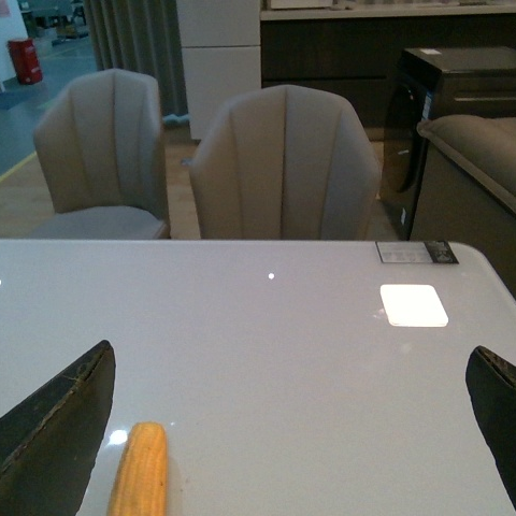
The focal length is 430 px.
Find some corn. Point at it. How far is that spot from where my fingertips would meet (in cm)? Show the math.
Where the fingertips would meet: at (288, 359), depth ≈ 10.0 cm
Corn: at (140, 473), depth ≈ 37.8 cm
Ahead = object depth − fingertip depth = 37.8 − 10.0 = 27.8 cm
Right of the fingertips ≈ -11.0 cm
Down from the fingertips ≈ 16.4 cm
Distance = √(ahead² + right² + down²) = √(27.8² + (-11.0)² + 16.4²) = 34.1 cm
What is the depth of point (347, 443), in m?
0.465
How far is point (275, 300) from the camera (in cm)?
68.9
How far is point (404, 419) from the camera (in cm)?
49.2
